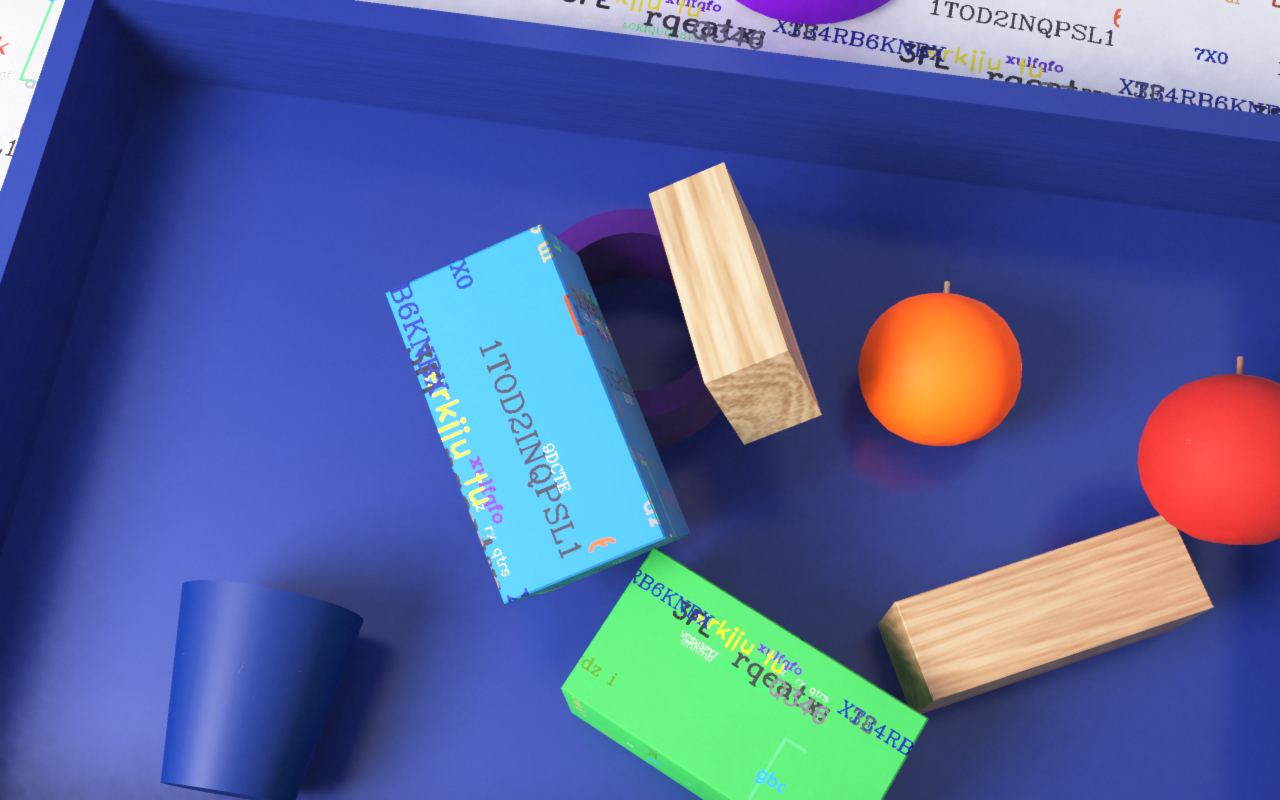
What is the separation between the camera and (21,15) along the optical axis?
0.751 metres

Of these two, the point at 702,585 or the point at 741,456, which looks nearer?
the point at 702,585

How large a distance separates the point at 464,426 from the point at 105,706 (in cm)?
22.1

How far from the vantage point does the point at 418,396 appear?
0.674 m

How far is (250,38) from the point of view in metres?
0.683

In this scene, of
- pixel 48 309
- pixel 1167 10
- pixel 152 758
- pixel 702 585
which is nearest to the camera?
pixel 702 585

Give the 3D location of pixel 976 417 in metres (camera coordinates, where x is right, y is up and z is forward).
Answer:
(0.143, -0.007, 0.612)

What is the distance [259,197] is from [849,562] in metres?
0.337

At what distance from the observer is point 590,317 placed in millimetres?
579

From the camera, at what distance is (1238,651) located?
0.629 metres

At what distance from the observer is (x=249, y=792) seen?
55.6cm

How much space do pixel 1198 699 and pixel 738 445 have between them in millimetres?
228

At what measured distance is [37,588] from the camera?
645 millimetres

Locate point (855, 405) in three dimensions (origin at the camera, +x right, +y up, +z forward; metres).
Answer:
(0.100, -0.003, 0.670)

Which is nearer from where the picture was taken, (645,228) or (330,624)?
(330,624)

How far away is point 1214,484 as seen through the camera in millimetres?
548

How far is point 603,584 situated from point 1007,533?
0.602ft

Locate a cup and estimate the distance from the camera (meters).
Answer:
[252,687], 0.561 meters
